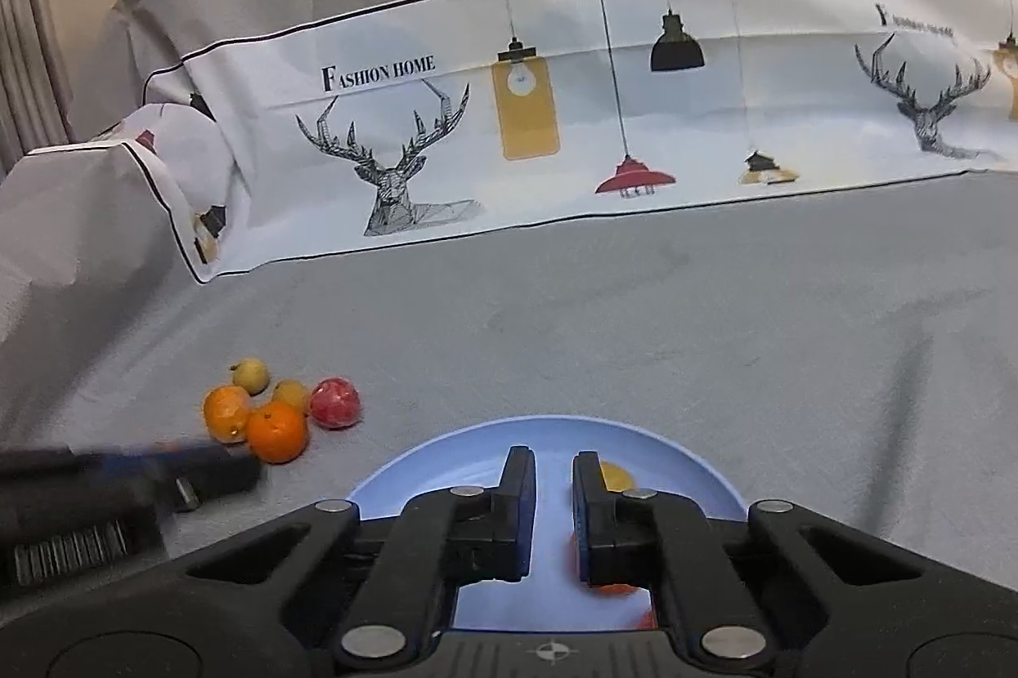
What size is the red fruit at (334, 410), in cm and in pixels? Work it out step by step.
True size ≈ 3.2 cm
Endpoints: (334, 377), (334, 429)
Size in pixels = 429 - 377 = 52 px
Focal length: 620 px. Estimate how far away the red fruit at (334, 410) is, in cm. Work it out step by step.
Depth = focal length · true size / size in pixels = 620 · 3.2 / 52 = 38.2 cm
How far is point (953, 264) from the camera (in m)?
0.416
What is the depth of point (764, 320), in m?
0.397
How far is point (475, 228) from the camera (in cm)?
57.0
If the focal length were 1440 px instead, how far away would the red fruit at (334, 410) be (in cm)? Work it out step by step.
Depth = focal length · true size / size in pixels = 1440 · 3.2 / 52 = 88.6 cm
